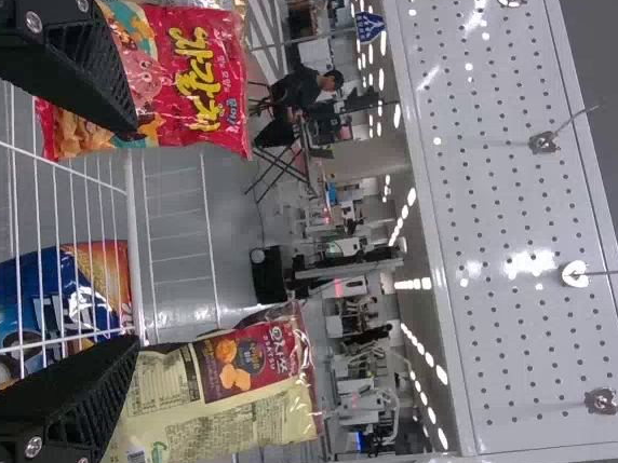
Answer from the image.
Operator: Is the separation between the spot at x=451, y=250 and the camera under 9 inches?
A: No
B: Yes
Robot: A
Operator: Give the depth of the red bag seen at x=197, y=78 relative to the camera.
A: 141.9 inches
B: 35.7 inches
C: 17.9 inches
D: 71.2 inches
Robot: C
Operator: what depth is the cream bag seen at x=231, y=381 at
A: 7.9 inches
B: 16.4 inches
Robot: B
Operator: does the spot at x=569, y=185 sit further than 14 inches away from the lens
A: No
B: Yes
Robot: B
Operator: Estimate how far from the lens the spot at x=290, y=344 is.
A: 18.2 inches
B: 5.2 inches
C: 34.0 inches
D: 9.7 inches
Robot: A
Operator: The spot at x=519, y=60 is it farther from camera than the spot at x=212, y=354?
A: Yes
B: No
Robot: A
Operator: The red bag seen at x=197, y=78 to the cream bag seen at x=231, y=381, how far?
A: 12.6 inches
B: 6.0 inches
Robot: A
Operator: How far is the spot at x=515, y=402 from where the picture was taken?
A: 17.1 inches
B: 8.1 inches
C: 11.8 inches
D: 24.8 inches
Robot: A
